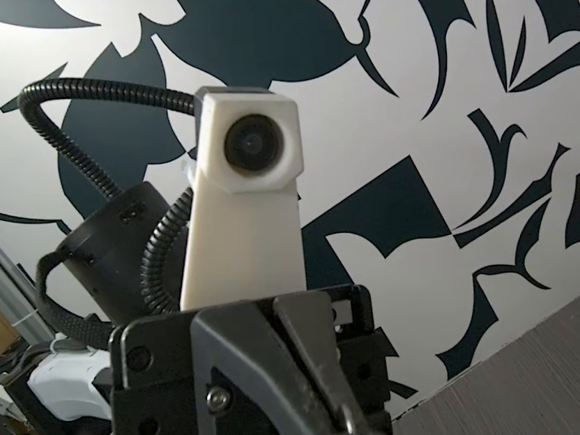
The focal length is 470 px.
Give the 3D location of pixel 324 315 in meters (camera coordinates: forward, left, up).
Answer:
(0.162, -0.013, -0.031)

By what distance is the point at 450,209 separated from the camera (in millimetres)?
679

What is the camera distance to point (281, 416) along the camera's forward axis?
4.71 inches

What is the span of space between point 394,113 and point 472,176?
0.151 meters

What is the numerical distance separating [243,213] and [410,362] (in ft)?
2.090

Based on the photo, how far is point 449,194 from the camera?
0.673 m

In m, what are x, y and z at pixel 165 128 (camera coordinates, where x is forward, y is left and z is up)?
(0.653, 0.160, 0.113)

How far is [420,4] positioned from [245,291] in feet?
1.782

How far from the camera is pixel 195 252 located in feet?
0.606

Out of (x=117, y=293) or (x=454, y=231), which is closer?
(x=117, y=293)

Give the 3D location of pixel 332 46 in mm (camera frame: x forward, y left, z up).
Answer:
(621, -59, 217)

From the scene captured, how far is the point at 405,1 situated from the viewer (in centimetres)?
60.3

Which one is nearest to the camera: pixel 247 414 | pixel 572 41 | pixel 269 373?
pixel 269 373

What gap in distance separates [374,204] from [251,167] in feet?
1.719

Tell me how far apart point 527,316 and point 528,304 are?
19 millimetres

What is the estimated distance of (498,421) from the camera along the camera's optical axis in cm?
56.3

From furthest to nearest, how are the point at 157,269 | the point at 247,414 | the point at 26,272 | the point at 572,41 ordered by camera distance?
the point at 26,272
the point at 572,41
the point at 157,269
the point at 247,414

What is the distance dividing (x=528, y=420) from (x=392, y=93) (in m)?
0.426

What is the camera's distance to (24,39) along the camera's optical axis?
2.070 feet

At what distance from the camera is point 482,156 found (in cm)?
65.7

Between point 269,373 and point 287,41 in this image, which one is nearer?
point 269,373

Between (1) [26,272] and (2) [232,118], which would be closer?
(2) [232,118]

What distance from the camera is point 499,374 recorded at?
61.9 centimetres
